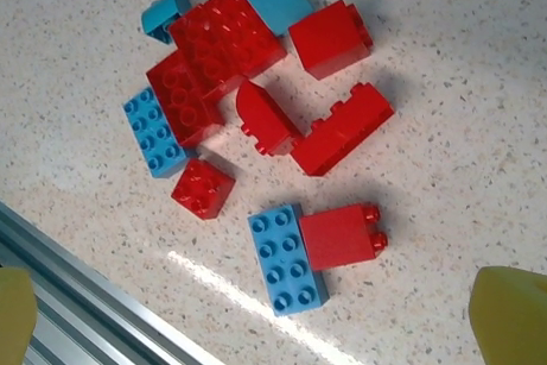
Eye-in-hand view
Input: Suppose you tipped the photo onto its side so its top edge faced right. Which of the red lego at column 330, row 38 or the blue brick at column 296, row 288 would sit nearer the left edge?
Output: the blue brick
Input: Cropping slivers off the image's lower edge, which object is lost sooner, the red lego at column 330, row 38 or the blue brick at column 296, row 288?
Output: the blue brick
